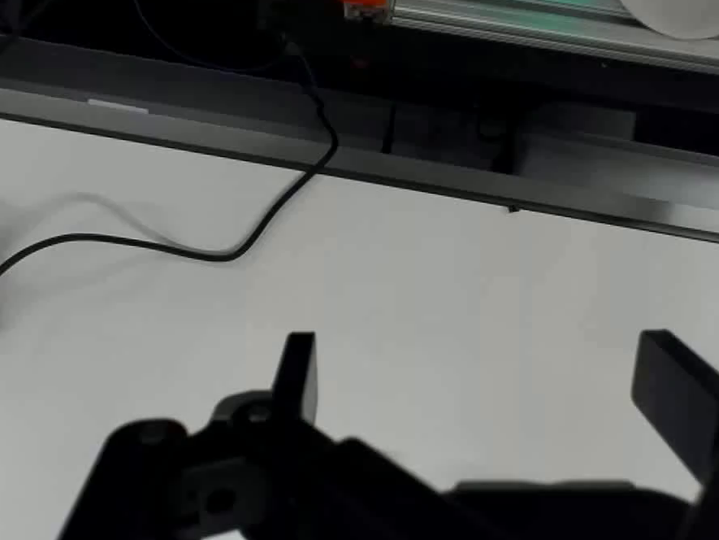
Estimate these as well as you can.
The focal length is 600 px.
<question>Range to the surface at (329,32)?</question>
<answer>About 55.1 cm</answer>
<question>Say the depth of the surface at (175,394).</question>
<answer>About 53.1 cm</answer>
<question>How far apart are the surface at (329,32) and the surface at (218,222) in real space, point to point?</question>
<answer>About 20.2 cm</answer>
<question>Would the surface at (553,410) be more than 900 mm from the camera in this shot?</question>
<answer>No</answer>
